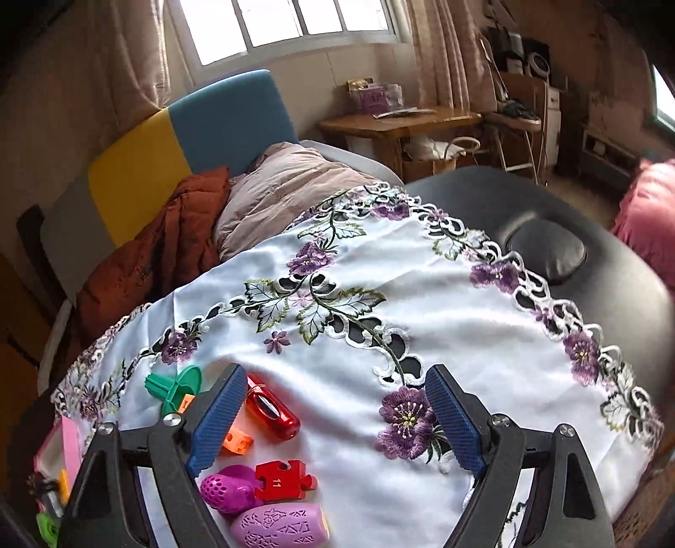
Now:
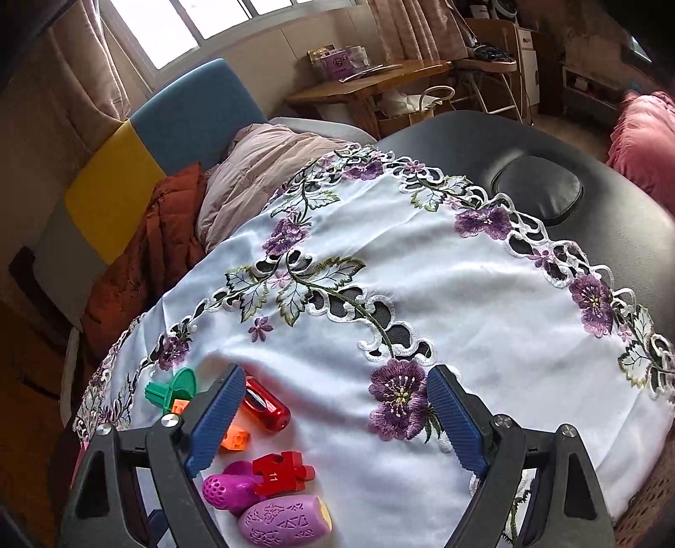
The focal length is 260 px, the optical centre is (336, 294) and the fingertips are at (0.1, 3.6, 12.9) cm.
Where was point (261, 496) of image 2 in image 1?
[260, 500]
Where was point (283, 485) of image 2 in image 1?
[286, 492]
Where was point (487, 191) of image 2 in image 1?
[501, 248]
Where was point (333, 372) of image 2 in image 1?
[346, 392]
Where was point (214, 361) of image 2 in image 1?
[223, 364]
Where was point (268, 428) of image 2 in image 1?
[278, 436]
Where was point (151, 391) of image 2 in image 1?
[153, 382]
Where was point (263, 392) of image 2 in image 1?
[276, 401]
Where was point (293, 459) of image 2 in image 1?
[300, 468]
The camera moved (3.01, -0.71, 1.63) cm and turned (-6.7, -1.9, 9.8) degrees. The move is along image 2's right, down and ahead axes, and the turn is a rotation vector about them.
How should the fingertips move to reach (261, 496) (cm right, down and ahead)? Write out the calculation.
Match in image 1: (260, 500)
Lens distortion: too large to triangulate
Depth ≈ 14.9 cm
Right of the camera ≈ -5.7 cm
Down from the camera ≈ 15.6 cm
From the fingertips = (right, down, depth) - fingertips = (-5.7, 15.6, 14.9) - (0.1, 3.6, 12.9) = (-5.8, 12.0, 2.0) cm
Between the fingers? no
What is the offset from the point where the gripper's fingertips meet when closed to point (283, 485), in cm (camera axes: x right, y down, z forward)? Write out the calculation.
Match in image 1: (286, 492)
Lens distortion: too large to triangulate
Depth ≈ 14.6 cm
Right of the camera ≈ -3.8 cm
Down from the camera ≈ 13.7 cm
From the fingertips = (right, down, depth) - fingertips = (-3.8, 13.7, 14.6) - (0.1, 3.6, 12.9) = (-3.9, 10.1, 1.7) cm
Between the fingers? no
